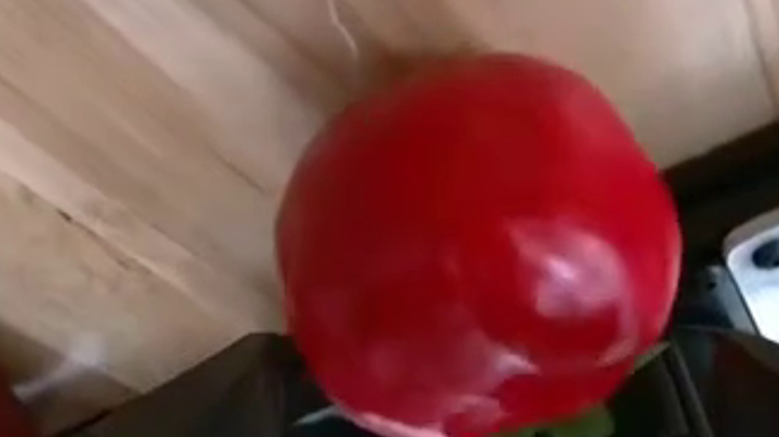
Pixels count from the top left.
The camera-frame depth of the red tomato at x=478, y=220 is 10.9 cm.
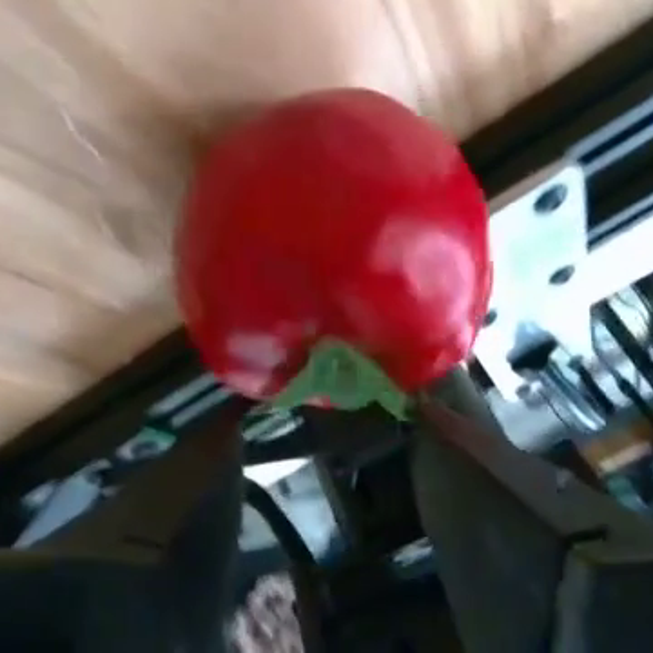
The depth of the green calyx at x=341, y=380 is 9.4 cm.
